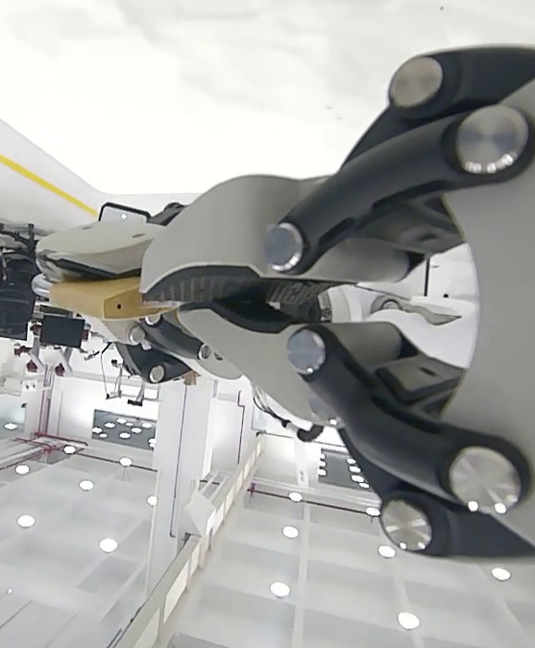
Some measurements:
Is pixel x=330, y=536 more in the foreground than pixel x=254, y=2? no
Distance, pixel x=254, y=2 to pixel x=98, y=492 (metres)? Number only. 6.99
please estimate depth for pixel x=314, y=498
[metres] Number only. 7.04
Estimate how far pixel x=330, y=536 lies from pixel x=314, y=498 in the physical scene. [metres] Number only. 0.73
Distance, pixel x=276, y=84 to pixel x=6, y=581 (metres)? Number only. 5.09
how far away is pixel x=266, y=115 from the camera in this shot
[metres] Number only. 0.45
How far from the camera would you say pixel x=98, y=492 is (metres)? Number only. 6.30
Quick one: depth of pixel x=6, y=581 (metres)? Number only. 3.94
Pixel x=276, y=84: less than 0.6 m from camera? yes
